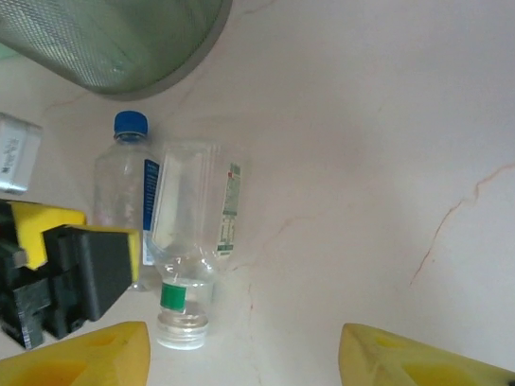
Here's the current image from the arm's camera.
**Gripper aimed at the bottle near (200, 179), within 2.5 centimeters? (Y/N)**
N

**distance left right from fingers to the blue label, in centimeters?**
left by 7.9

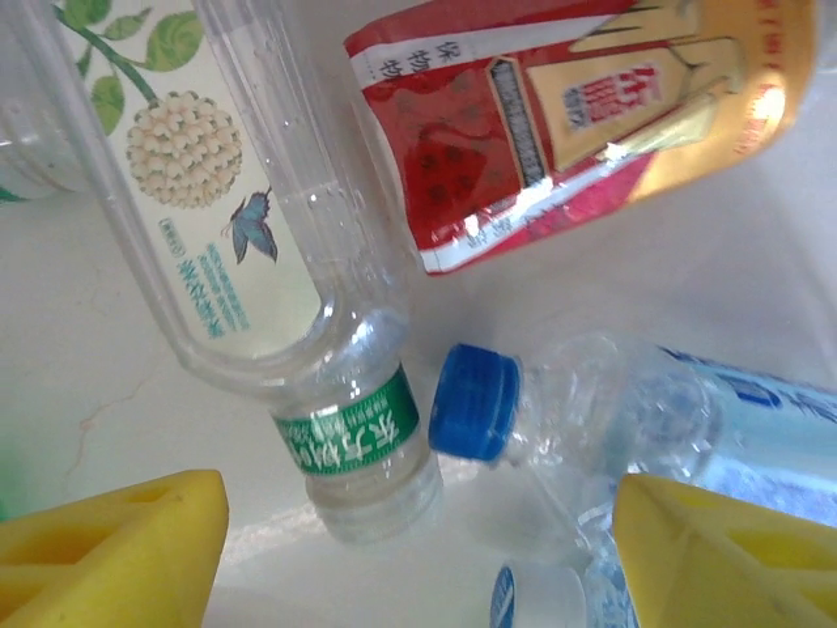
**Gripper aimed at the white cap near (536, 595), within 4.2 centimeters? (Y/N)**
N

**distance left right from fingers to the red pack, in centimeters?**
right by 2.2

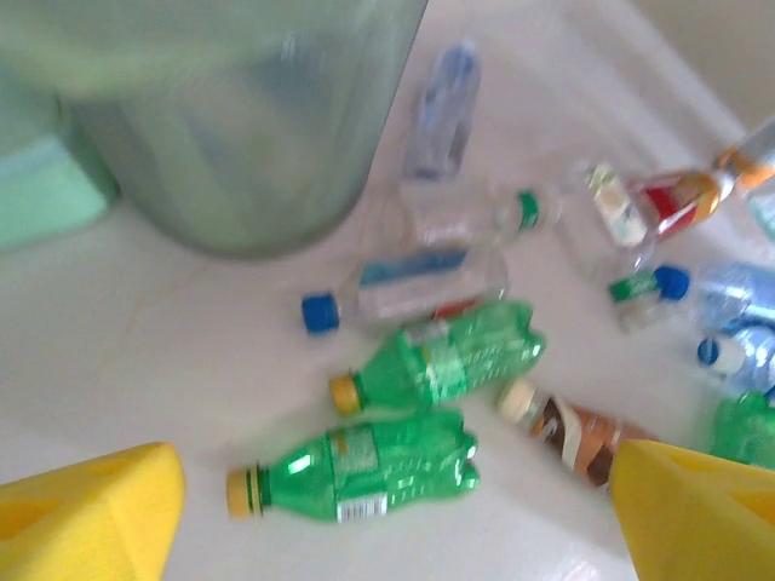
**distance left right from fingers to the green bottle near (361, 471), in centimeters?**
left by 1.9

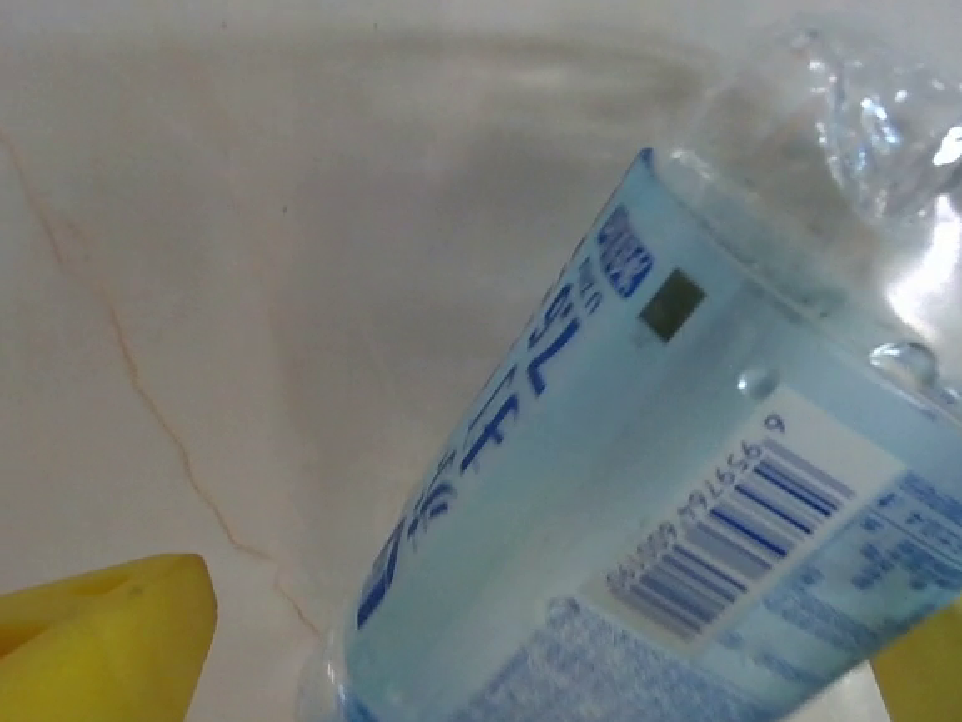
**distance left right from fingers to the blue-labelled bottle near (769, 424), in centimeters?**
right by 2.0

